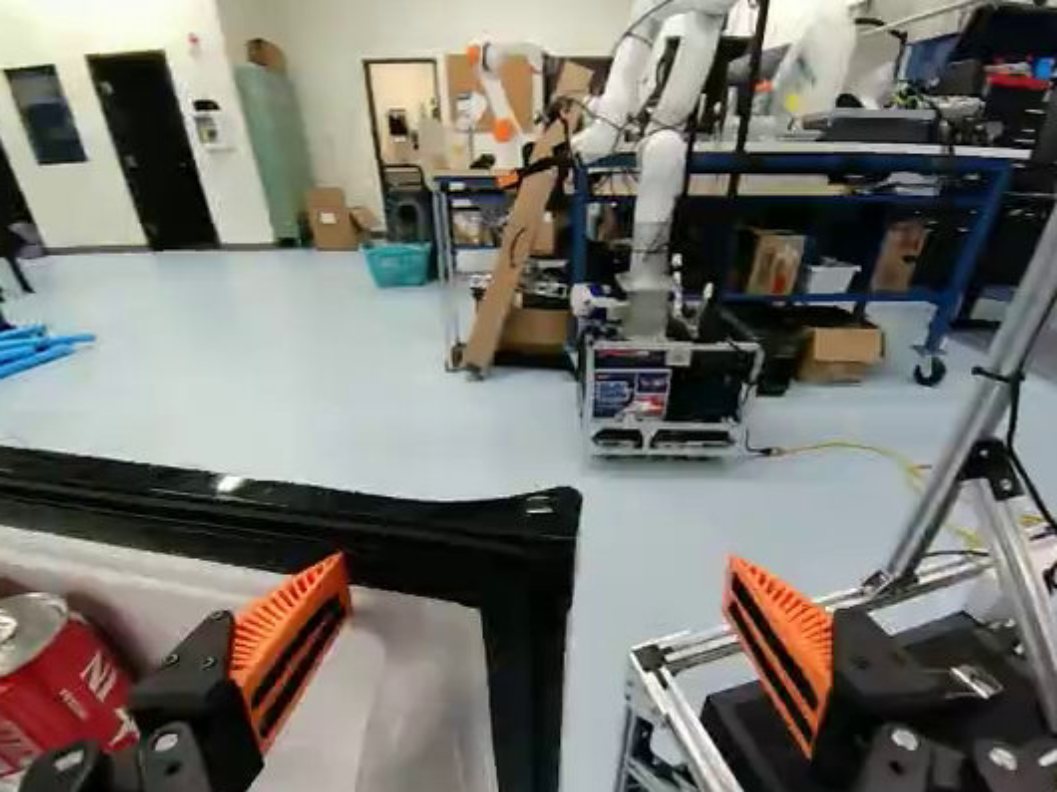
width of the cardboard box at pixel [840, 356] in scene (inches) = 10.5
